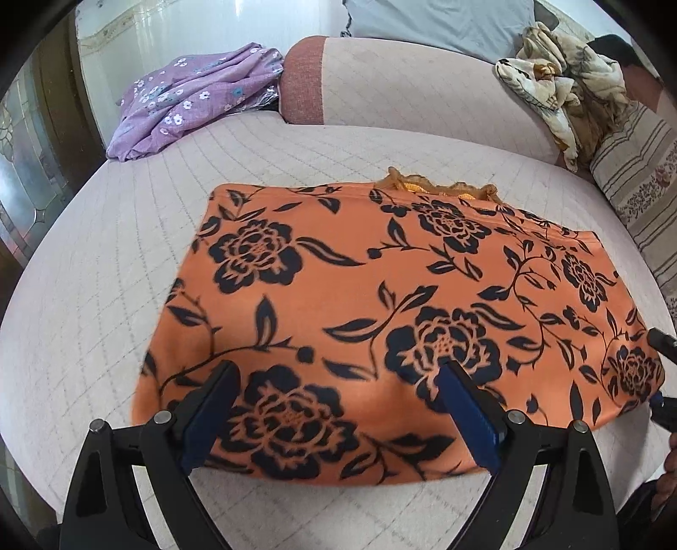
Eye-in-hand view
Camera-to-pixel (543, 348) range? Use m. 0.142
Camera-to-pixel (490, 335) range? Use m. 0.151
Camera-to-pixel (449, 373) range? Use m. 0.101
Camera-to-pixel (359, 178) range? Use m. 0.301
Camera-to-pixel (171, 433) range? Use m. 0.060
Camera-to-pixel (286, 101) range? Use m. 0.449
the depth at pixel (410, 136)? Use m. 0.418
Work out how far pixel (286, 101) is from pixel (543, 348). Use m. 0.606
